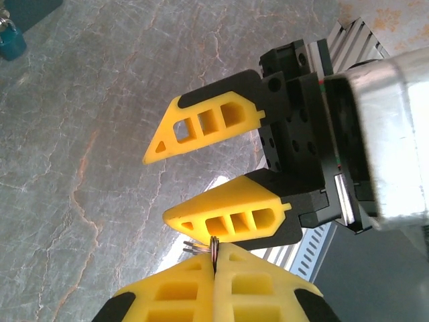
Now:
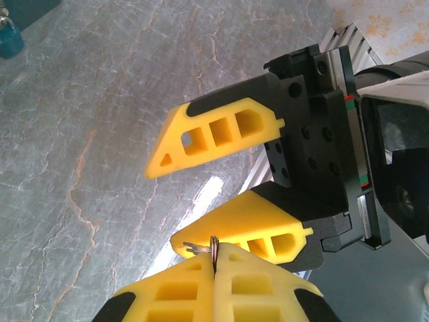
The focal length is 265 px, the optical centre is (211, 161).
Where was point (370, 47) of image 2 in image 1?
[378, 42]
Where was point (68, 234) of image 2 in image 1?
[72, 235]
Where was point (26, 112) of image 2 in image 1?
[29, 113]
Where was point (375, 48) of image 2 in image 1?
[383, 43]
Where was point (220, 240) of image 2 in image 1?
moved
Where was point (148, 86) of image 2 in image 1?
[150, 86]
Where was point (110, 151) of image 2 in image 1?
[113, 151]
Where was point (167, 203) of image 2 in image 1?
[171, 203]
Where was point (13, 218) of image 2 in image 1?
[17, 219]
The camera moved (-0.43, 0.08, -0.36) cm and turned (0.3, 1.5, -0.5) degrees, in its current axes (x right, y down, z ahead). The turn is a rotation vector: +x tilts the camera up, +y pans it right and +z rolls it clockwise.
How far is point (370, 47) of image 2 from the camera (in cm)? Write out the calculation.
In image 1: (378, 42)
Lens distortion: small
With the camera's turn undone = (378, 42) rotated by (-0.3, -1.5, 0.5) degrees = (369, 47)
Parallax in x = 369 − 370 = -1 px, too small to triangulate
Depth by eye ≈ 61.3 cm
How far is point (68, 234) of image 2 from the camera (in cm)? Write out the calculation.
In image 1: (72, 235)
Lens distortion: small
With the camera's turn undone = (72, 235) rotated by (-0.3, -1.5, 0.5) degrees = (62, 236)
Parallax in x = 62 − 68 = -6 px, too small to triangulate
Depth by eye ≈ 25.8 cm
